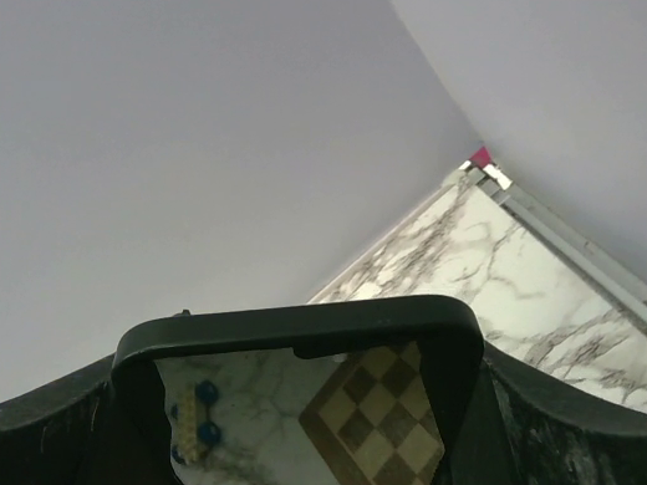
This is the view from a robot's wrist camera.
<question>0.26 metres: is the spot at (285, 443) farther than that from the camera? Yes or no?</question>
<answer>no</answer>
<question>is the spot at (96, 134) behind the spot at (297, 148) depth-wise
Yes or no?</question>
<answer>no</answer>
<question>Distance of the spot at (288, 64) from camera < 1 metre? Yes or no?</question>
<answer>yes</answer>
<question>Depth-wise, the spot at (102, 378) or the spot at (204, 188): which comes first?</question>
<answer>The spot at (102, 378) is the nearer one.</answer>
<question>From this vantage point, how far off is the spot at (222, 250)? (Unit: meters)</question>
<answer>That's 0.522 metres.</answer>
